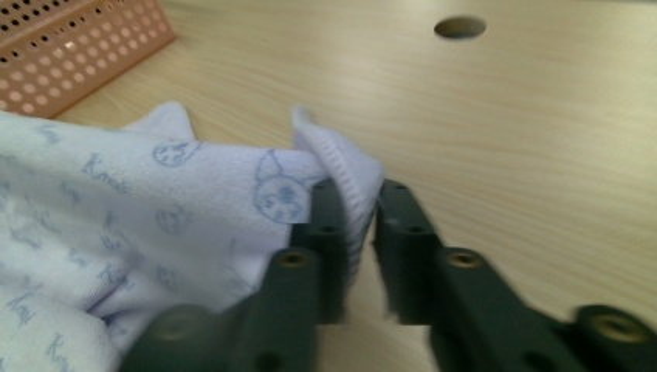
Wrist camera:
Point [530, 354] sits 4.7cm from the camera.
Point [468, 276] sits 6.4cm from the camera.
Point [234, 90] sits 34.4cm from the camera.
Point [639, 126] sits 22.1cm from the camera.
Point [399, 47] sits 33.8cm from the camera.
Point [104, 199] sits 17.0cm from the camera.
